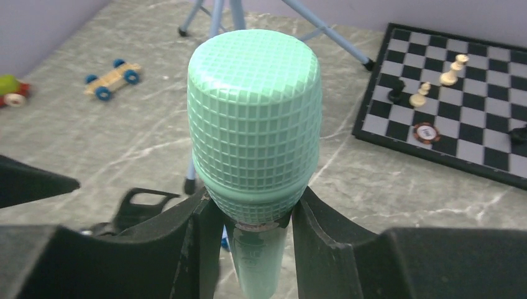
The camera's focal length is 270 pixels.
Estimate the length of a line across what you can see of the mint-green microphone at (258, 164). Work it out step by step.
Real size ≈ 4.2 cm
Edge pixels: (194, 164), (317, 164)
Size in pixels = 317 - 194 = 123 px
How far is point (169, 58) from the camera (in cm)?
60.9
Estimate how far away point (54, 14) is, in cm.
66.6
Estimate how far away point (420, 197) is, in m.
0.40
